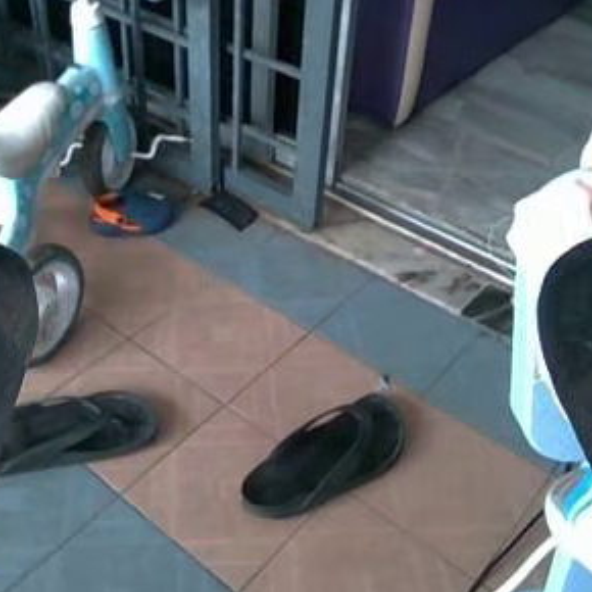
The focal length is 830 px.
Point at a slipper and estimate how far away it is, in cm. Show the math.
Position in the image: (352, 441)
Opposite edges: (242, 499), (401, 419)
Size in pixels = √((401 − 242)² + (499 − 419)²) = 178 px
Actual size ≈ 22.5 cm
Depth = focal length × actual size ÷ size in pixels = 830 × 22.5 ÷ 178 = 104.9 cm
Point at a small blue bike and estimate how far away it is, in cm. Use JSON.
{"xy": [21, 145], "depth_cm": 115.1}
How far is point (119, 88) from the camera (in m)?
1.31
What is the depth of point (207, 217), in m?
1.38
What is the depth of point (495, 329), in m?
1.19
